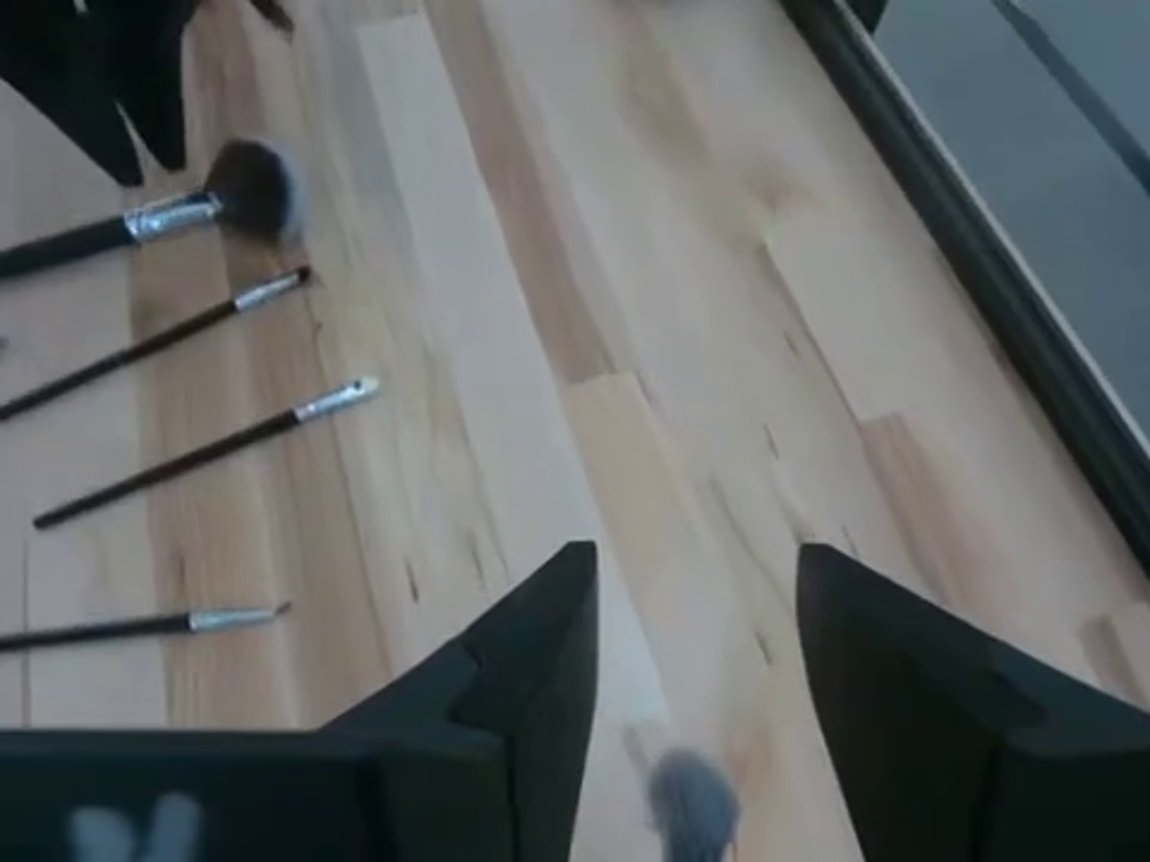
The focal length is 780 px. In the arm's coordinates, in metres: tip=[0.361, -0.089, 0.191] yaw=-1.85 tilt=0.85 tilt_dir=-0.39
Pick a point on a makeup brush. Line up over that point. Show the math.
Makeup brush: at (247, 195)
Where the gripper would land: (584, 737)
Gap right in the picture: about -0.170 m
Gap up in the picture: about 0.241 m
Picture right, in the arm's axes = (cos(yaw), sin(yaw)) = (cos(-1.85), sin(-1.85)) = (-0.276, -0.961)
Picture up, in the arm's axes = (-sin(yaw), cos(yaw)) = (0.961, -0.276)
Move = gap right * picture right + gap up * picture up = -0.170 * (-0.276, -0.961) + 0.241 * (0.961, -0.276) = (0.279, 0.097) m
Goal = tip + move = (0.361, -0.089) + (0.279, 0.097) = (0.640, 0.008) m
Length of the move = sqrt(0.279^2 + 0.097^2) = 0.295 m
Lined up already (within 0.02 m)? 0.295 >= 0.02, so no
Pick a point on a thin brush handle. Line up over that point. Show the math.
Thin brush handle: at (99, 238)
Where the gripper would land: (584, 737)
Gap right in the picture: about -0.229 m
Gap up in the picture: about 0.210 m
Picture right, in the arm's axes = (cos(yaw), sin(yaw)) = (cos(-1.85), sin(-1.85)) = (-0.276, -0.961)
Picture up, in the arm's axes = (-sin(yaw), cos(yaw)) = (0.961, -0.276)
Move = gap right * picture right + gap up * picture up = -0.229 * (-0.276, -0.961) + 0.210 * (0.961, -0.276) = (0.265, 0.162) m
Goal = tip + move = (0.361, -0.089) + (0.265, 0.162) = (0.626, 0.073) m
Length of the move = sqrt(0.265^2 + 0.162^2) = 0.311 m
Lined up already (within 0.02 m)? 0.311 >= 0.02, so no
